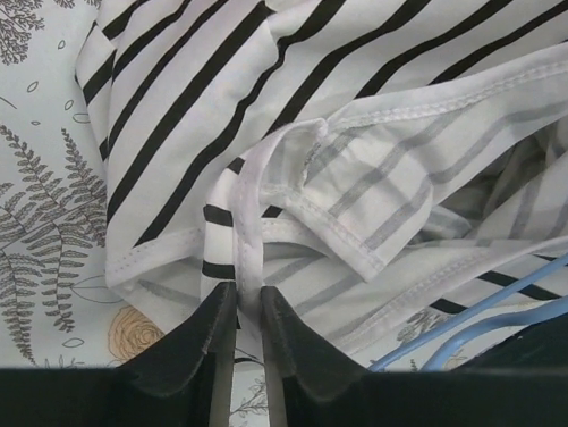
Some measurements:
depth from camera for pixel (255, 136)
[mm] No need to be exact.
156 millimetres

Compare the depth of pixel (510, 251) and pixel (128, 320). Which is farther?
pixel (128, 320)

Which one is closer up, pixel (539, 182) or pixel (202, 424)?
pixel (202, 424)

Give the depth of pixel (561, 252) relative to the camera. [mm] No need to be exact.
168 millimetres

Say the depth of pixel (278, 335). [mm] No need to be exact.
96 millimetres

If you measured straight from pixel (128, 320) to pixel (510, 251) with a ruler, what would you get? [mm] No need to be exact.
170 millimetres

